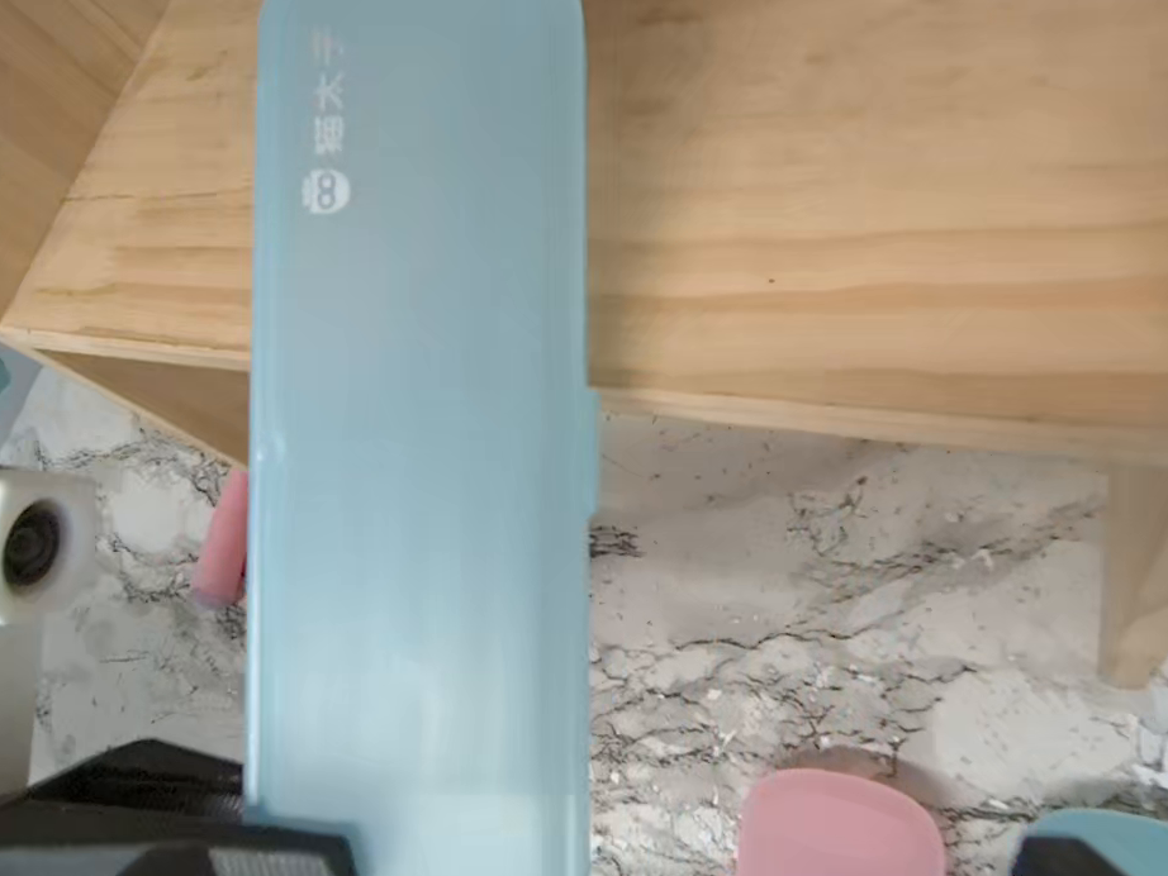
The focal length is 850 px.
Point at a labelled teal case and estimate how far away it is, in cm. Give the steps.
Pixel: (425, 406)
Edge pixels: (250, 461), (596, 467)
Size in the image = sqrt((596 - 250)^2 + (467 - 461)^2) = 346 px
True size ≈ 7.8 cm
Depth = focal length * true size / size in the image = 850 * 7.8 / 346 = 19.2 cm
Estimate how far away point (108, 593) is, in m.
0.550
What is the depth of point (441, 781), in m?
0.177
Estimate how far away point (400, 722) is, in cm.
18.1
